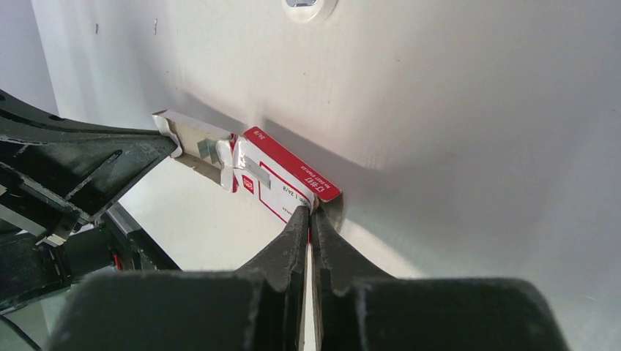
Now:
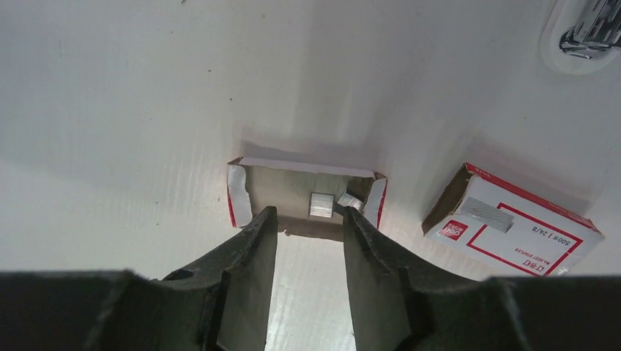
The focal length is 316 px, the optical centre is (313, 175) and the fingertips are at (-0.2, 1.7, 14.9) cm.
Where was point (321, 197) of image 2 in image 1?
[203, 147]
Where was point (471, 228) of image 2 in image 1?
[254, 183]
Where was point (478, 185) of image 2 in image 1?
[248, 145]
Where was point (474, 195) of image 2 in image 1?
[247, 154]
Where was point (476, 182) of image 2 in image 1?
[246, 143]
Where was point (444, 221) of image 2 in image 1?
[240, 176]
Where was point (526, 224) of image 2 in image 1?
[277, 182]
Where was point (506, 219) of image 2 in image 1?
[265, 176]
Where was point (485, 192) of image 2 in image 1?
[252, 152]
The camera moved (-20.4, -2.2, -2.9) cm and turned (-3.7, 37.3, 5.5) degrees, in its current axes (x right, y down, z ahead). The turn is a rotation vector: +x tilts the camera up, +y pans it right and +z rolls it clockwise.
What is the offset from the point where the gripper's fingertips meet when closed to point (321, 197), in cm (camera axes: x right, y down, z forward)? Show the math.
Match in image 1: (203, 147)
Lens distortion: small
Without the rotation = (203, 147) rotated by (3.7, -37.3, -5.5) degrees = (-175, 131)
Parallax in x = -175 − 321 = -496 px
Pixels from centre = -175 − 313 = -488 px
Depth = (focal length × move right − pixels from centre × move ahead) ÷ parallax = (316 × (-20.4) − (-488) × (-2.9)) ÷ (-496) = (-6446.4 − 1415.2) ÷ (-496) = -7861.6 ÷ (-496) = 15.9 cm
Right of the camera = (x − centre x) × depth ÷ focal length = (321 − 313) × 15.9 ÷ 316 = 0.4 cm
Down from the camera = (y − centre y) × depth ÷ focal length = (197 − 175) × 15.9 ÷ 316 = 1.1 cm
From the fingertips = (right, down, depth) − fingertips = (0.4, 1.1, 15.9) − (-0.2, 1.7, 14.9) = (0.6, -0.6, 1.0) cm
Between the fingers? maybe
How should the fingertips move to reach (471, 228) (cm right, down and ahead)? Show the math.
Match in image 1: (254, 183)
Lens distortion: small
Without the rotation = (254, 183) rotated by (3.7, -37.3, -5.5) degrees = (-35, 182)
Parallax in x = -35 − 471 = -506 px
Pixels from centre = -35 − 313 = -348 px
Depth = (focal length × move right − pixels from centre × move ahead) ÷ parallax = (316 × (-20.4) − (-348) × (-2.9)) ÷ (-506) = (-6446.4 − 1009.2) ÷ (-506) = -7455.6 ÷ (-506) = 14.7 cm
Right of the camera = (x − centre x) × depth ÷ focal length = (471 − 313) × 14.7 ÷ 316 = 7.3 cm
Down from the camera = (y − centre y) × depth ÷ focal length = (228 − 175) × 14.7 ÷ 316 = 2.5 cm
From the fingertips = (right, down, depth) − fingertips = (7.3, 2.5, 14.7) − (-0.2, 1.7, 14.9) = (7.5, 0.8, -0.2) cm
Between the fingers? no
